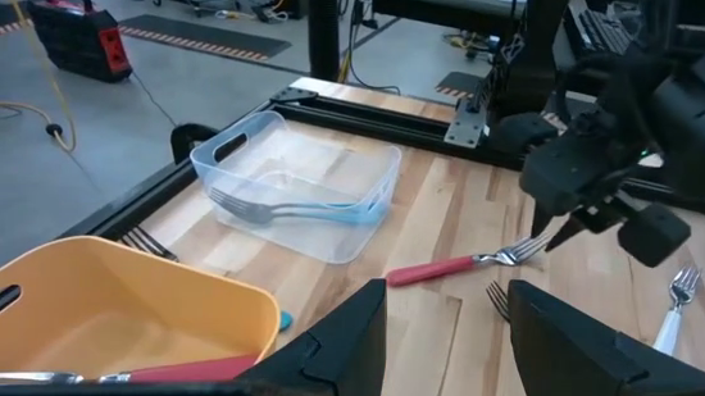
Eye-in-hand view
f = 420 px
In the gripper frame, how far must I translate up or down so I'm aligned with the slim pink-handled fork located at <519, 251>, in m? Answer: 0.136 m down
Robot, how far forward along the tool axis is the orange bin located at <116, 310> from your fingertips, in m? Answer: roughly 0.207 m
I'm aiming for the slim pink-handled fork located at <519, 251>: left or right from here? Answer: right
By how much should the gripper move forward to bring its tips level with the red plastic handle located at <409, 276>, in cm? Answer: roughly 28.4 cm
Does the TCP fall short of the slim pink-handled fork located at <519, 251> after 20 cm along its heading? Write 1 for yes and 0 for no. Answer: 1
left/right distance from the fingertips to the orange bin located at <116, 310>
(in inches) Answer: 10.4 in left
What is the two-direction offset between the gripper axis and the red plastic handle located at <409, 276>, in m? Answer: 0.013 m left, 0.139 m down
